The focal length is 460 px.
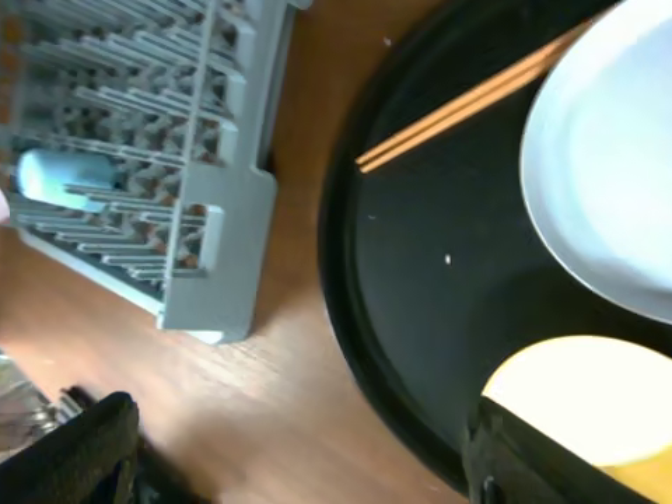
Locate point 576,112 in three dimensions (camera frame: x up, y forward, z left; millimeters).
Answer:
(86, 290, -146)

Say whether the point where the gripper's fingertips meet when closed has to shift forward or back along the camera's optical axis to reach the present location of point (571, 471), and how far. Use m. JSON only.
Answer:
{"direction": "back", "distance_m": 0.029}

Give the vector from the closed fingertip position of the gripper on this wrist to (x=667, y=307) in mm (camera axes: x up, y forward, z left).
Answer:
(5, 166, -187)

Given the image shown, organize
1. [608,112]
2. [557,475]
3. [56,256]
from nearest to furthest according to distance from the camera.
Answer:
[557,475], [608,112], [56,256]

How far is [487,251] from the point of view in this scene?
32.3 cm

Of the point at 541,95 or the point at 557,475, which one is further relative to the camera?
the point at 541,95

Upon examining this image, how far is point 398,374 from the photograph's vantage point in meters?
0.359

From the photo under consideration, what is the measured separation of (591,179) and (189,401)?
1.431ft

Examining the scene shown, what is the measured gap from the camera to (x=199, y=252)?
0.385 m

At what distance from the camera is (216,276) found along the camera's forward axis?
39.6 cm

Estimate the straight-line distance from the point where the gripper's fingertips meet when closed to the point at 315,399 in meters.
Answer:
0.323

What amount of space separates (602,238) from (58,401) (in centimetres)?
74.8

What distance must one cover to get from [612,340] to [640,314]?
3.2 centimetres

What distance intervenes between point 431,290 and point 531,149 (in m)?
0.118

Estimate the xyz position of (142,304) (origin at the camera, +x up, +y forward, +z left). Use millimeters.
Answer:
(-60, 500, 221)

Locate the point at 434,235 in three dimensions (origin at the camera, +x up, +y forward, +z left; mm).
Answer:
(12, 344, -72)

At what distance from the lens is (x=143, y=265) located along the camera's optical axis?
0.515 metres

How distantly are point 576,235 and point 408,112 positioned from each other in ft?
0.489

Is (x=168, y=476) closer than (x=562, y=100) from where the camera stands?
No

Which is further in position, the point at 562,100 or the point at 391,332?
the point at 391,332

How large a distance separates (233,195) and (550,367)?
0.886 ft

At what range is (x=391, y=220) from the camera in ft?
1.194

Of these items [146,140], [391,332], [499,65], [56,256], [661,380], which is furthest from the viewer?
[56,256]

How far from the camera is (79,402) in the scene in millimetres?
633

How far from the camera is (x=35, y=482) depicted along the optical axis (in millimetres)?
57

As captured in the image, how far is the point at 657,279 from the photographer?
26.9 cm

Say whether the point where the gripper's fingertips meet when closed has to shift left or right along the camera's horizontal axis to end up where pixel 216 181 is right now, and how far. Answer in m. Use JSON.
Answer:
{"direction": "left", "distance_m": 0.092}
